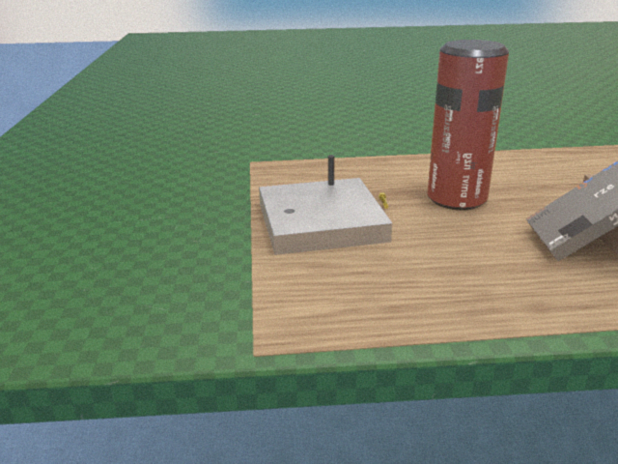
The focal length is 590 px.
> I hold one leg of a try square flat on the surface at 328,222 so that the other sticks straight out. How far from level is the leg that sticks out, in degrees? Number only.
90
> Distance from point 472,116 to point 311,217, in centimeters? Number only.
15
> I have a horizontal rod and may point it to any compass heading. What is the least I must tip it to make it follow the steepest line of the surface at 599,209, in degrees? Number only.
37
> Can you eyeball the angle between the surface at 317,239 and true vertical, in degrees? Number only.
0
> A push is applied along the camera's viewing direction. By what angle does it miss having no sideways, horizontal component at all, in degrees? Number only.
62
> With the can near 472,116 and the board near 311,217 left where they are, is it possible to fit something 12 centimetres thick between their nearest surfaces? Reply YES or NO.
NO
